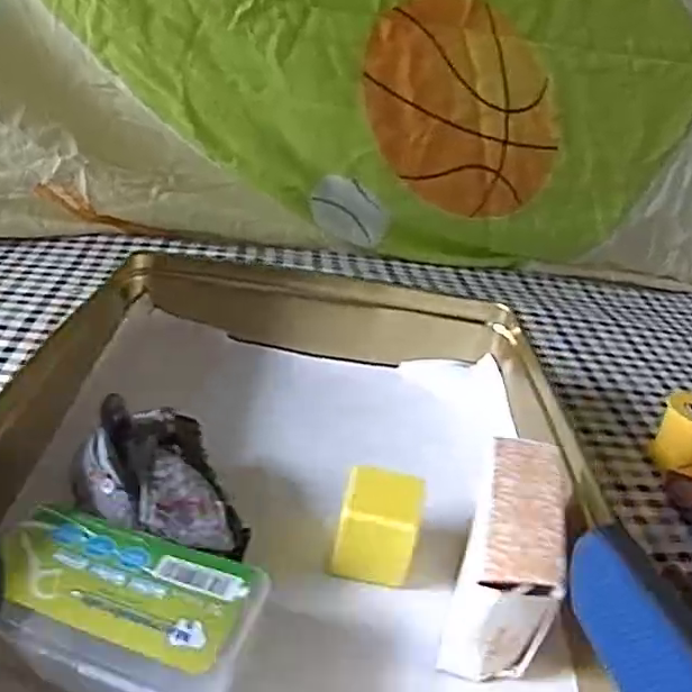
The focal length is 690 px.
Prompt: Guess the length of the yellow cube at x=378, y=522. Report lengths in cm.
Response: About 3.9 cm.

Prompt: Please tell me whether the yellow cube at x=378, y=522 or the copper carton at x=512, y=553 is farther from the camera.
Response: The yellow cube.

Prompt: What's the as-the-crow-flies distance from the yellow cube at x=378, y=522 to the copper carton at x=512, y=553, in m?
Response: About 0.047 m.

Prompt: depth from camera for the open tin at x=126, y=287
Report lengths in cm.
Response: About 33.7 cm.

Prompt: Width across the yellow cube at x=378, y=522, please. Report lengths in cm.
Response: About 2.6 cm.

